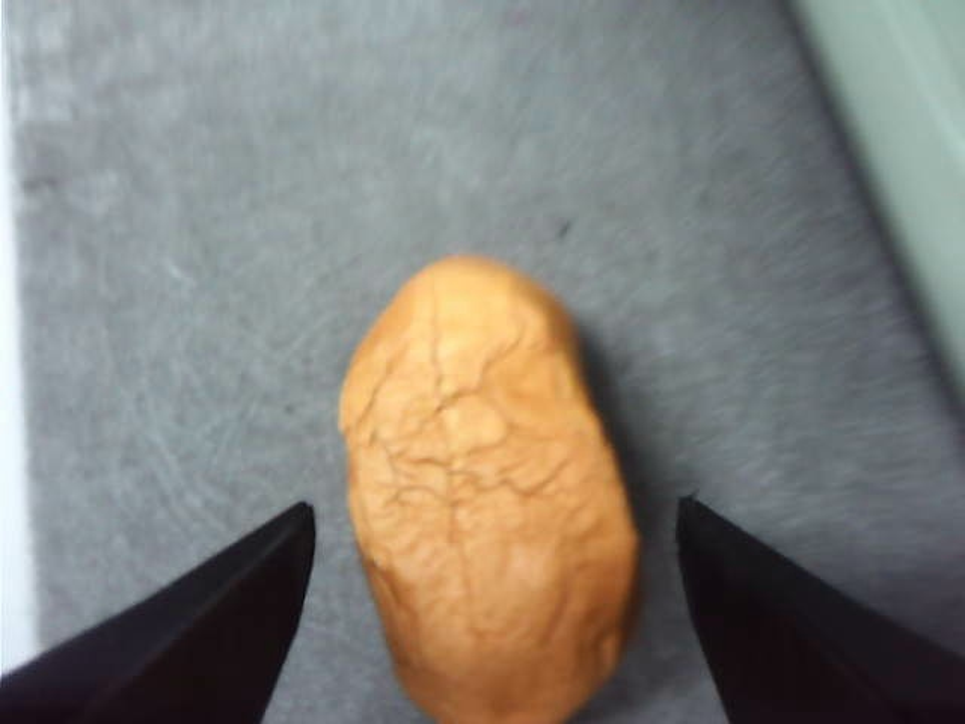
Horizontal and vertical move so the jaws point at the potato in mm?
3 to the left; 7 up
From the camera, how far is the potato in mm?
117
